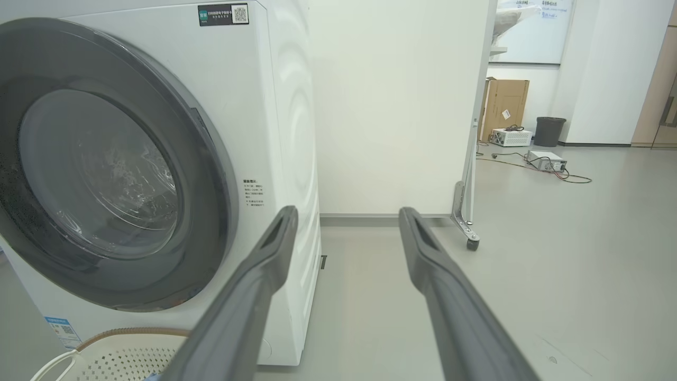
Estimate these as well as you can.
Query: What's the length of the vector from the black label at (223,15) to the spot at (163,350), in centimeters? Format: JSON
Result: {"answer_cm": 61.1}
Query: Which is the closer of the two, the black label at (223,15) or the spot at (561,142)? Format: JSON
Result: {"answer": "black label at (223,15)"}
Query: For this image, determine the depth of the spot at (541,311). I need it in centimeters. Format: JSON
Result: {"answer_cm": 69.9}
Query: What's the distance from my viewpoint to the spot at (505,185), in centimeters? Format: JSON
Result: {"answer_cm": 159.1}
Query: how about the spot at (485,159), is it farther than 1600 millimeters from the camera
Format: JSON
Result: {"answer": true}
